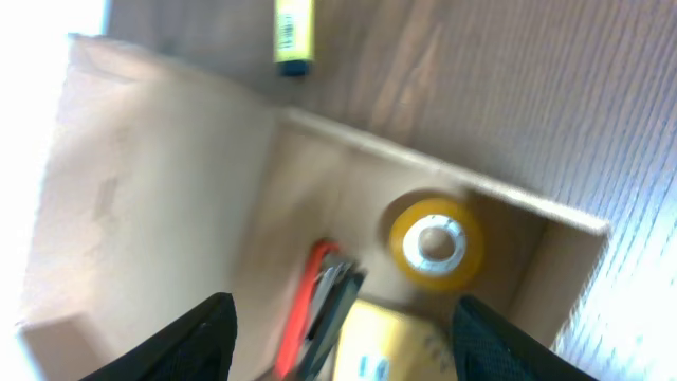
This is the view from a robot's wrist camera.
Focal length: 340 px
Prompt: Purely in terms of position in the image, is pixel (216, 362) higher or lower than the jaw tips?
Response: lower

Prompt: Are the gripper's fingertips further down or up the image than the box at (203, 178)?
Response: down

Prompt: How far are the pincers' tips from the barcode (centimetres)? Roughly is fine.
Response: 23 centimetres

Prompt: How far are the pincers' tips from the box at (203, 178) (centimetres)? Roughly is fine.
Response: 12 centimetres

